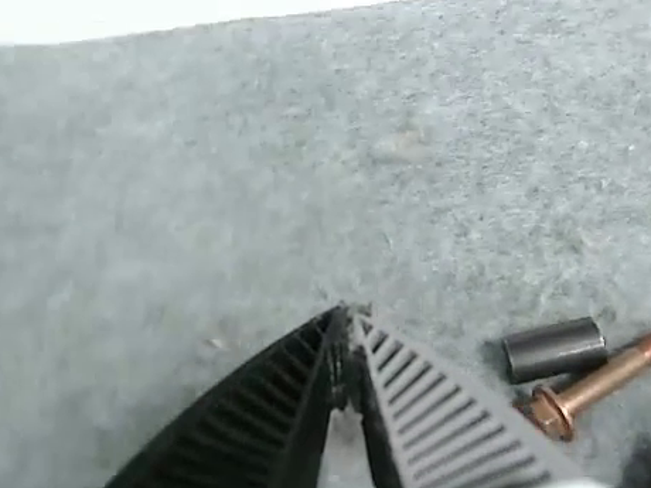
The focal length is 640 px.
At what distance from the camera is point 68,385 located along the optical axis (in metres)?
0.278

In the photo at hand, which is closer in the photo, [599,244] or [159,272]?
[599,244]

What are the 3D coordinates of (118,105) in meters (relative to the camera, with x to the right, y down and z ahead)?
(-0.130, -0.087, 0.412)

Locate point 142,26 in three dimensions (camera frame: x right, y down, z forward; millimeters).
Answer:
(-132, -157, 470)

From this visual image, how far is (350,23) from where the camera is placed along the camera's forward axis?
41.3 cm

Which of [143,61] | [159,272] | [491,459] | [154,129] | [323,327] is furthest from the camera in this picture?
[143,61]

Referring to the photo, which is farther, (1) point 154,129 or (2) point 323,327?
(1) point 154,129

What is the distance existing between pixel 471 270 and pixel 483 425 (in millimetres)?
172

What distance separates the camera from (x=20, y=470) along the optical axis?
259mm

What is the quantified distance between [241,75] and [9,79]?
0.587ft

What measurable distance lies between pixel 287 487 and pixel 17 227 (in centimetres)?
30.9

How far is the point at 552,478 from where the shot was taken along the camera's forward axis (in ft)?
0.261

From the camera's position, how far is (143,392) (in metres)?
0.265

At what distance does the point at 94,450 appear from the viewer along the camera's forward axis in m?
0.254

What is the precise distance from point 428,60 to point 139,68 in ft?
0.645

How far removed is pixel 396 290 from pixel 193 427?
0.175 metres

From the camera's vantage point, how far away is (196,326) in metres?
0.280

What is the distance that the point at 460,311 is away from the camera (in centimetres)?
24.9

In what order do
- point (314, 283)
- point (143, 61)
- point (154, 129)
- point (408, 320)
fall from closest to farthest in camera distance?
1. point (408, 320)
2. point (314, 283)
3. point (154, 129)
4. point (143, 61)

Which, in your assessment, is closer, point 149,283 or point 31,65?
point 149,283

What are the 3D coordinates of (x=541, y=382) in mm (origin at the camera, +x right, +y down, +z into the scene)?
(76, 49, 221)

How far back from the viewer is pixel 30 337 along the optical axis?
30.2cm

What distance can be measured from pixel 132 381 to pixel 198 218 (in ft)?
0.291
